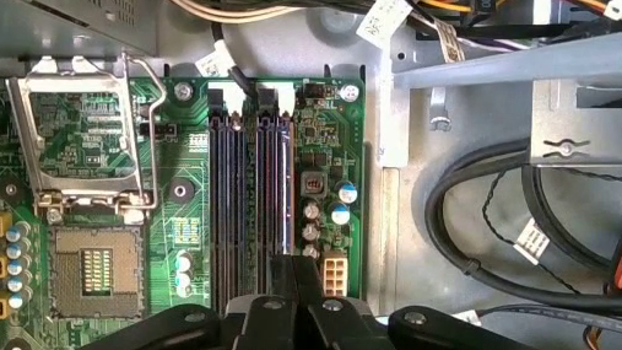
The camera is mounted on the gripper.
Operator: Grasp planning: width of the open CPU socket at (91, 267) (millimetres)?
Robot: Probably around 40 mm.
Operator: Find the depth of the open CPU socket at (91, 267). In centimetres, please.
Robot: Looks like 21.6 cm.
